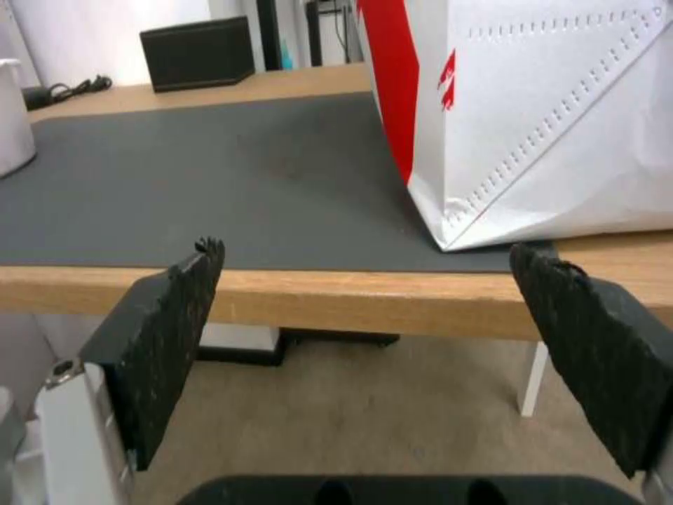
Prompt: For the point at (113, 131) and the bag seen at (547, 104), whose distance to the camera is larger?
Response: point at (113, 131)

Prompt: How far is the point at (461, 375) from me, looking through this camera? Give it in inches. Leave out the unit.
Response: 44.7

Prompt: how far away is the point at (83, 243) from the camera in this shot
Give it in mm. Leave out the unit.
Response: 292

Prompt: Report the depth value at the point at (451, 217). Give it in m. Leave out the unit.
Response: 0.220

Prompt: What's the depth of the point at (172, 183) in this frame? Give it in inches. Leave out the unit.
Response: 14.3

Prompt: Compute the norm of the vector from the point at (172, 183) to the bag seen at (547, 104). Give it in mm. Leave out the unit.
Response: 343

